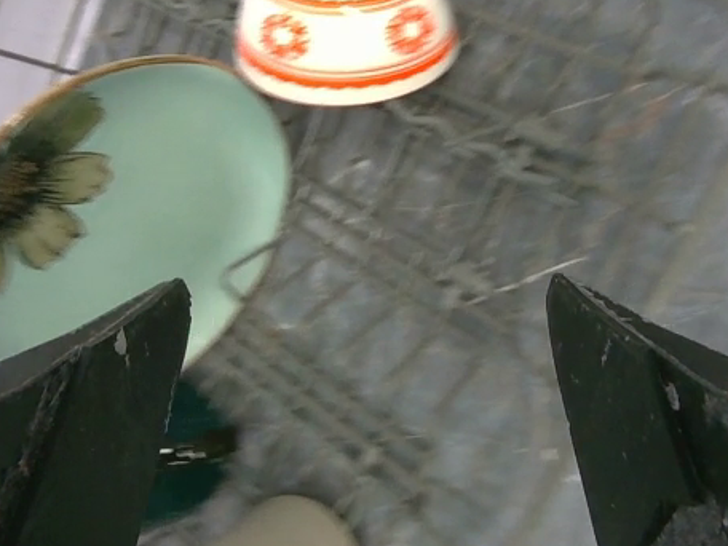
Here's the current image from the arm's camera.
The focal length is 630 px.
Prompt: Sorting detections by x ascending, would the dark green mug come before or after an object sitting exactly at the image centre?
Response: before

Prompt: Would a person facing the camera need to reach to their left to get the dark green mug?
Response: no

